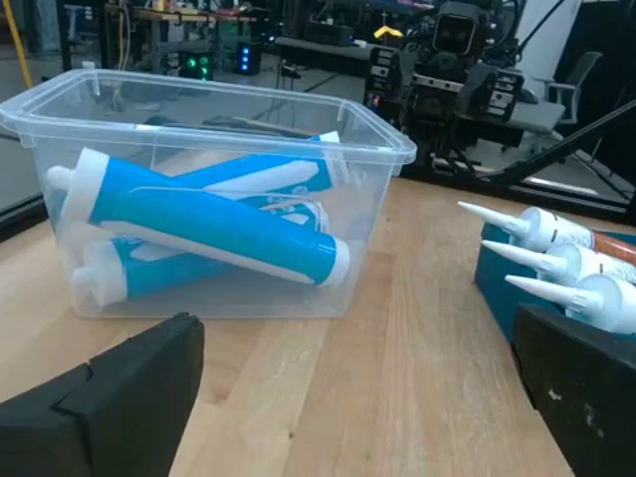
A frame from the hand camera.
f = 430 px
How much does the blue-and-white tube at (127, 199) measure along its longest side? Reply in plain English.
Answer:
Measured along its longest side, the blue-and-white tube at (127, 199) is about 0.202 m.
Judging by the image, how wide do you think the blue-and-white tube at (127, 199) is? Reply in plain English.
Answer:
To grasp the blue-and-white tube at (127, 199), the gripper must open about 0.043 m.
